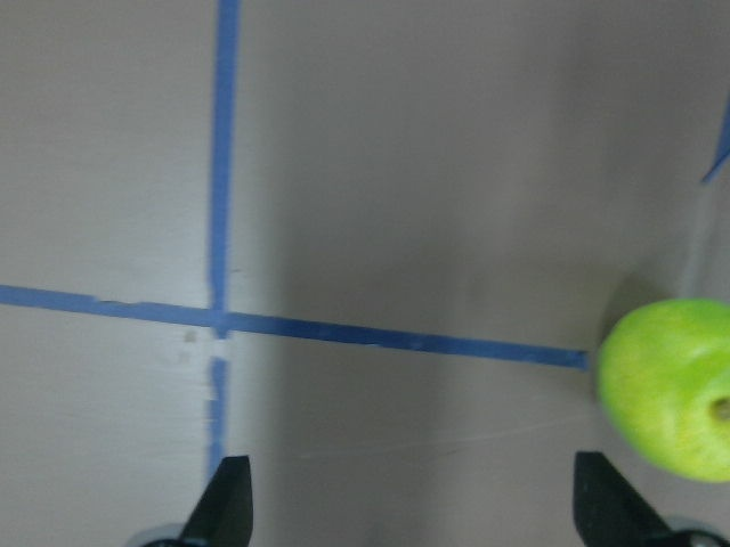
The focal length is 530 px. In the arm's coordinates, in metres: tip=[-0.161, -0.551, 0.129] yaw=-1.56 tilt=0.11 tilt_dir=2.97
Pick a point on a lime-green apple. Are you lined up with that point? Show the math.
Lime-green apple: pixel (678, 375)
Where the gripper would land: (396, 323)
Offset right in the image ≈ 0.128 m
Offset up in the image ≈ -0.009 m
Image right, in the arm's axes = (cos(yaw), sin(yaw)) = (cos(-1.56), sin(-1.56)) = (0.011, -1.000)
Image up, in the arm's axes = (-sin(yaw), cos(yaw)) = (1.000, 0.011)
Move = offset right · image right + offset up · image up = 0.128 · (0.011, -1.000) + (-0.009) · (1.000, 0.011) = (-0.008, -0.128) m
New position = tip + move = (-0.161, -0.551) + (-0.008, -0.128) = (-0.169, -0.679) m
Length of the move = √((-0.008)² + (-0.128)²) = 0.128 m
Lined up (within 0.02 m)? 0.128 ≥ 0.02, so no
